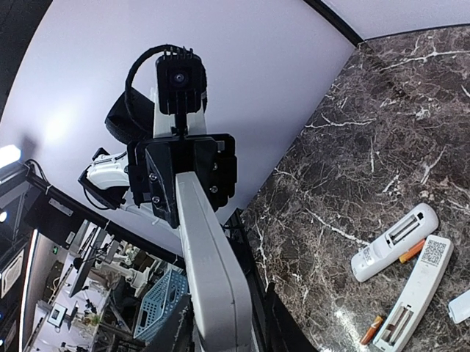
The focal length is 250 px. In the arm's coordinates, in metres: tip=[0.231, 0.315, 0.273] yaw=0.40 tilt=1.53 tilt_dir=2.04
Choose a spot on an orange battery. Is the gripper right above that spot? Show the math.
Orange battery: at (415, 249)
Spot straight below the gripper: (423, 349)
Gap right in the picture ≈ 0.049 m (measured in the arm's xy plane; from this camera angle, the point appears left of the landing spot)
Gap up in the picture ≈ 0.115 m
Picture right, in the arm's axes = (cos(yaw), sin(yaw)) = (cos(0.40), sin(0.40)) = (0.921, 0.389)
Picture up, in the arm's axes = (-sin(yaw), cos(yaw)) = (-0.389, 0.921)
Move = gap right × picture right + gap up × picture up = 0.049 × (0.921, 0.389) + 0.115 × (-0.389, 0.921) = (0.000, 0.125) m
New position = tip + move = (0.231, 0.315) + (0.000, 0.125) = (0.231, 0.440) m
Length of the move = √(0.000² + 0.125²) = 0.125 m
Lined up (within 0.02 m)? 0.125 ≥ 0.02, so no
